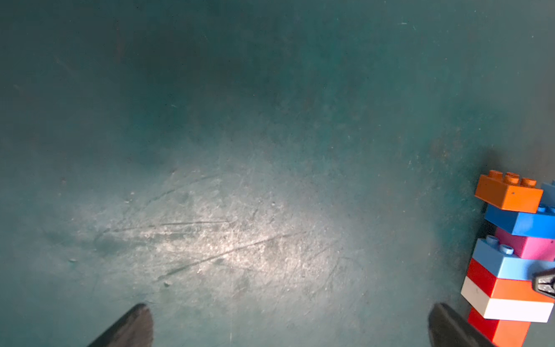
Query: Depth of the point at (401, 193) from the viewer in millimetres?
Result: approx. 212 mm
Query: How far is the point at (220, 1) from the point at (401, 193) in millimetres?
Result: approx. 172 mm
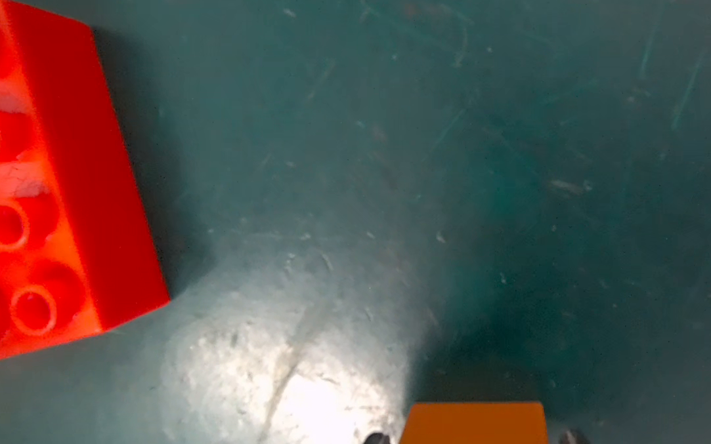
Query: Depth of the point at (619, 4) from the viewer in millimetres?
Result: approx. 88 mm
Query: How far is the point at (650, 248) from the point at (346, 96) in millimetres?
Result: approx. 79 mm
